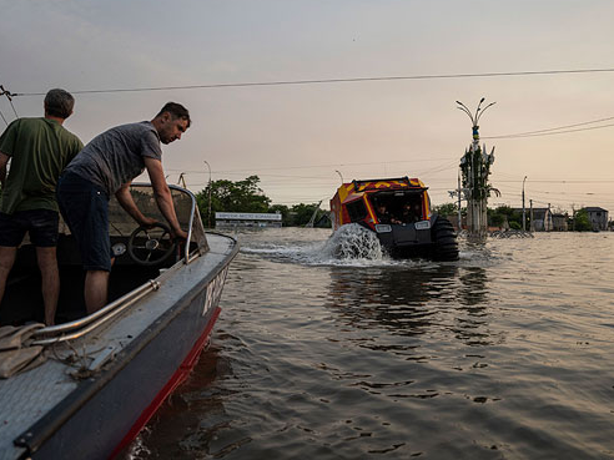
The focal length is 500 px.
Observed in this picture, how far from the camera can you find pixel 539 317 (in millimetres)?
5519

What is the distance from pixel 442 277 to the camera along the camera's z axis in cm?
941

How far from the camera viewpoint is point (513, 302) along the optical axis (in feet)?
21.4

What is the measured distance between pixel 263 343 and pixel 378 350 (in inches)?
40.9

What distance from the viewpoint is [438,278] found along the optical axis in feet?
30.3

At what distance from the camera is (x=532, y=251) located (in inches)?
688

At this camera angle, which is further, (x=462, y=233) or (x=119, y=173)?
(x=462, y=233)

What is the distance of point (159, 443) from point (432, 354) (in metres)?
2.35

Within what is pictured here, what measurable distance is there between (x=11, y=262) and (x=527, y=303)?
5731 mm

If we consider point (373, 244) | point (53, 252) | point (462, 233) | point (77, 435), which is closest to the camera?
point (77, 435)

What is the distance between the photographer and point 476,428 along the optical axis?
2742 mm

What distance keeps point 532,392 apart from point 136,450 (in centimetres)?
243

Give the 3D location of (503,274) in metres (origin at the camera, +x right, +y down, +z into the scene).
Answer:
(3.85, 0.88, 9.67)

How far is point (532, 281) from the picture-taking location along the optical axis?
342 inches

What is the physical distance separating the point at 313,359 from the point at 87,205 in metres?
2.06

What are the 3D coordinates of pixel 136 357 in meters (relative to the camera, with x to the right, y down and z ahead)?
(-0.74, 0.55, 2.20)

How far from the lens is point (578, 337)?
15.1ft

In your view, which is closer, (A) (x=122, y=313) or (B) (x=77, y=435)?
(B) (x=77, y=435)

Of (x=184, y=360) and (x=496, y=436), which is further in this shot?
(x=184, y=360)

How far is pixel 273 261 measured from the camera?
42.8ft

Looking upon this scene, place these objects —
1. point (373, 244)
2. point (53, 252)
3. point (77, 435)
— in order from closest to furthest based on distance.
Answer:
point (77, 435) < point (53, 252) < point (373, 244)

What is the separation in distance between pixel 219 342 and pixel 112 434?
8.35 ft

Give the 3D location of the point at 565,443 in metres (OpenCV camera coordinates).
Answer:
(1.34, 1.10, 2.56)
